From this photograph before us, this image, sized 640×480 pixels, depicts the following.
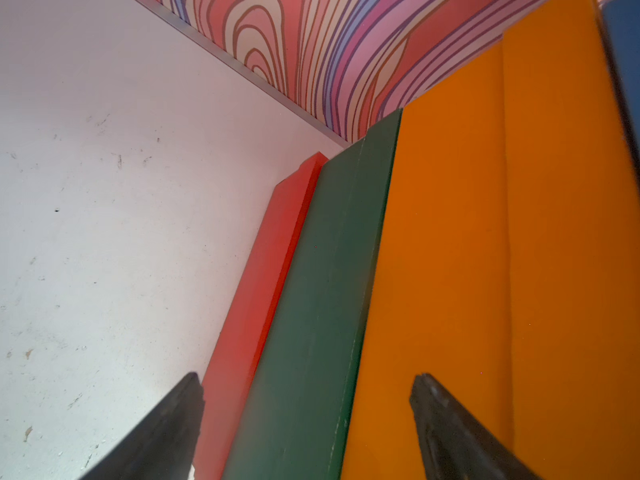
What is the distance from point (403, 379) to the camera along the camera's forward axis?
14.0 cm

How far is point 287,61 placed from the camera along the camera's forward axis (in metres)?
0.441

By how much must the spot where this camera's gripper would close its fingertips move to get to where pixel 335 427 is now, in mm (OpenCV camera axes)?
(14, 49, 56)

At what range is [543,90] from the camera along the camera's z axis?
0.148 m

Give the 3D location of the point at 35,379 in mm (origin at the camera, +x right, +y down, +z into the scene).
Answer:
(-260, 120, 232)

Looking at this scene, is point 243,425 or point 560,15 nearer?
point 560,15

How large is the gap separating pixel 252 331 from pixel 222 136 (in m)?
0.269

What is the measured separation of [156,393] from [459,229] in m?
0.333

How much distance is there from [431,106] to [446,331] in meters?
0.165

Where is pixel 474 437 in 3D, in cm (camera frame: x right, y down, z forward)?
(3.7, 4.5, 6.8)

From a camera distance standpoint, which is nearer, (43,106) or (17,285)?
(17,285)

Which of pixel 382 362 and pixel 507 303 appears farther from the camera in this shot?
pixel 382 362

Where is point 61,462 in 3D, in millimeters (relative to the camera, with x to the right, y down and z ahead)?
(-237, 191, 235)

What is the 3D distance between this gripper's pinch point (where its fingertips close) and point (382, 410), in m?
0.068

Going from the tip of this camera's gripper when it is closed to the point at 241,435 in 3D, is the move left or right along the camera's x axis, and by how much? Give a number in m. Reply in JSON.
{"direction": "left", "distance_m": 0.058}

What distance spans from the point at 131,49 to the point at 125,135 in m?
0.114

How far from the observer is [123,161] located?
303 mm

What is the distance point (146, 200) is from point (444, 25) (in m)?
0.448

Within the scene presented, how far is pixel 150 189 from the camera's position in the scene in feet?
1.038

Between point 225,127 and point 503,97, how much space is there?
34.8 cm

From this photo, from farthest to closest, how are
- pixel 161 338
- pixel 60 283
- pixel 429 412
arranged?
pixel 161 338 → pixel 60 283 → pixel 429 412

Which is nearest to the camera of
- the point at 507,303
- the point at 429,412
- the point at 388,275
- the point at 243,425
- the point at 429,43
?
the point at 429,412

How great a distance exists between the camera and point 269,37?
0.409 m

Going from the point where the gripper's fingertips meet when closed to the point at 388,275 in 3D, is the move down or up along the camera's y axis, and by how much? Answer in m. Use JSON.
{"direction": "up", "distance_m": 0.028}

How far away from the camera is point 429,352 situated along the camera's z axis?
0.448 ft

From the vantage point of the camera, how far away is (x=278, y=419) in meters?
0.190

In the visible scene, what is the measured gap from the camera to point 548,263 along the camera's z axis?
0.377 feet
